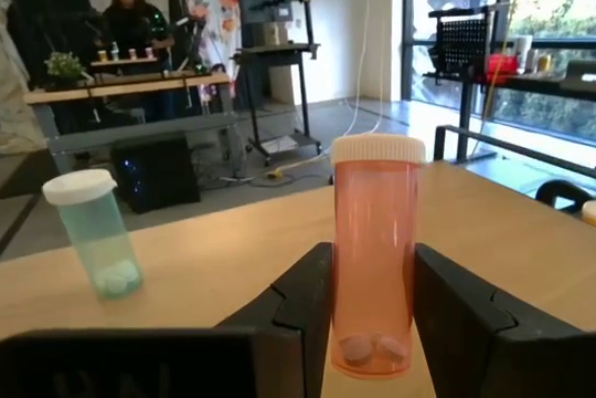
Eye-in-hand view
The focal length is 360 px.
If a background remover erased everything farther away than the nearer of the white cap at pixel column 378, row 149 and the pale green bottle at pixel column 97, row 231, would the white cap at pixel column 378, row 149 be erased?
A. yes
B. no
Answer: B. no
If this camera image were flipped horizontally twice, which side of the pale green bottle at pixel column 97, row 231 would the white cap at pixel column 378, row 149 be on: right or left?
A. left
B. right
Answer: B. right
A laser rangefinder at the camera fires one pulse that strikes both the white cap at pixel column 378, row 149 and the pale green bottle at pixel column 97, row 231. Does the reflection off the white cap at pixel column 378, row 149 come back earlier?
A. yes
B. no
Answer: A. yes
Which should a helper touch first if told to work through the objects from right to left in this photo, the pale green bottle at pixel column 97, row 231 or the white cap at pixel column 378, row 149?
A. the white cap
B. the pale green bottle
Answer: A. the white cap
